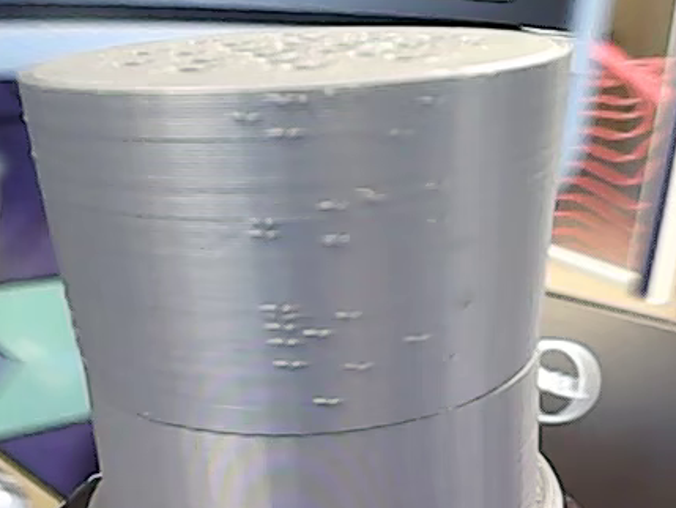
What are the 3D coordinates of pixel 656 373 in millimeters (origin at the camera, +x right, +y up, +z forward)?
(202, -75, 641)

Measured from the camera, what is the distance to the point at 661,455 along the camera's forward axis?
2.106 ft

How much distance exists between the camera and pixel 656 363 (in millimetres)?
641

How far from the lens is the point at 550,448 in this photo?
26.67 inches

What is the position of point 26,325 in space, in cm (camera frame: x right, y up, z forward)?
(-9.9, -2.3, 32.7)

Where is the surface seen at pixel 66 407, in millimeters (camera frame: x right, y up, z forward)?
(-90, -51, 340)

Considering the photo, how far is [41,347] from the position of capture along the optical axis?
331 millimetres

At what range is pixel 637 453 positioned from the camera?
64.9 cm

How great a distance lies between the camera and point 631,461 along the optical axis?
651mm

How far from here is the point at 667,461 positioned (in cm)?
64.1

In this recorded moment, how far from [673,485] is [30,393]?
0.45m

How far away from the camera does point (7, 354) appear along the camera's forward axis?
1.067 feet

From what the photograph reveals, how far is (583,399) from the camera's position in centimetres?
66.3
